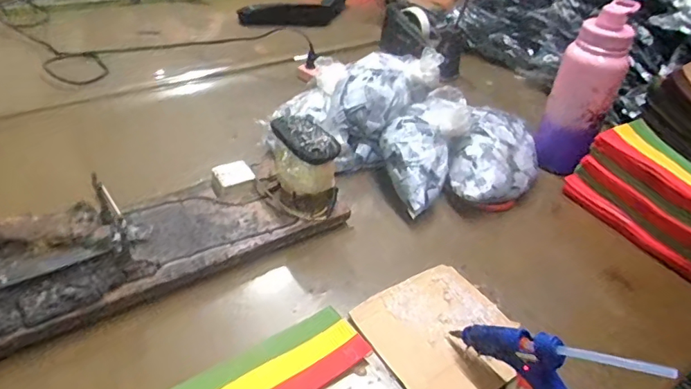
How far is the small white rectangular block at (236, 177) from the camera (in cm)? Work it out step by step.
Endpoints: (211, 179), (255, 179)
Physical size ≈ 6.0 cm
Size in the image = 255 - 211 = 44 px
Focal length ≈ 500 px
Depth = focal length * physical size / size in the image = 500 * 6.0 / 44 = 68.2 cm
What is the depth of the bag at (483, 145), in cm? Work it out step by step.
Endpoints: (458, 89), (458, 197)
Physical size ≈ 16.4 cm
Size in the image = 197 - 89 = 108 px
Depth = focal length * physical size / size in the image = 500 * 16.4 / 108 = 75.9 cm
